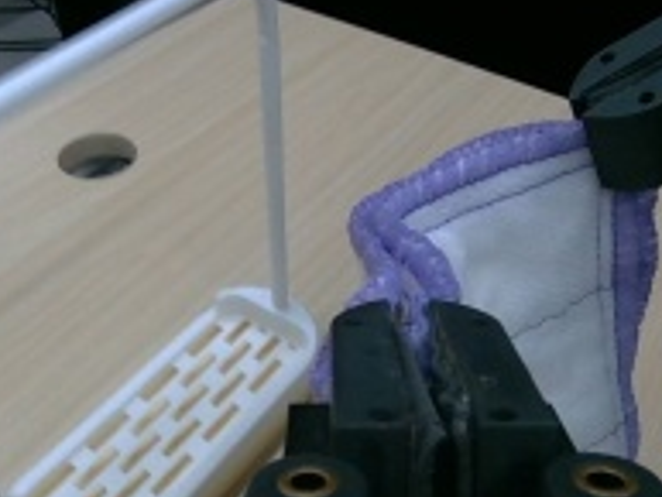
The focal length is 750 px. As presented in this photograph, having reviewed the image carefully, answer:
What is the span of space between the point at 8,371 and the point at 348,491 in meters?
0.330

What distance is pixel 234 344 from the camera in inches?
13.96

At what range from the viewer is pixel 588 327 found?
0.159 m

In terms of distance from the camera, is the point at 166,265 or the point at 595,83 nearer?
the point at 595,83

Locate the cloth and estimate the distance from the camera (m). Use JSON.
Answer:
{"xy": [533, 258], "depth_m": 0.149}

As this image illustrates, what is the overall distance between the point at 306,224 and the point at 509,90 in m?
0.215

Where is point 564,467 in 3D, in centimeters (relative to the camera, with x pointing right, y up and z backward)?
(2.2, -2.1, -6.8)

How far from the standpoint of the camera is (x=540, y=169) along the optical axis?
150 mm

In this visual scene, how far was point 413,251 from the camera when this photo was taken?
0.457 ft

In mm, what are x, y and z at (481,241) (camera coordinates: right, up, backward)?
(29, 1, -144)

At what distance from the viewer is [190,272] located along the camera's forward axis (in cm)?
40.8

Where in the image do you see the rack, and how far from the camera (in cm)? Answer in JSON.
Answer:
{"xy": [138, 426], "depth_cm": 32.1}

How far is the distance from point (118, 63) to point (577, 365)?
48.9cm

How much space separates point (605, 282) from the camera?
0.161 metres

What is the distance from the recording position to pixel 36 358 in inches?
14.22

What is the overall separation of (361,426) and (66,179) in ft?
1.402

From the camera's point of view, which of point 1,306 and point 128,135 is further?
point 128,135

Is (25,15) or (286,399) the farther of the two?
(25,15)

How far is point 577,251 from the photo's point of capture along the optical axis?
15.6 cm
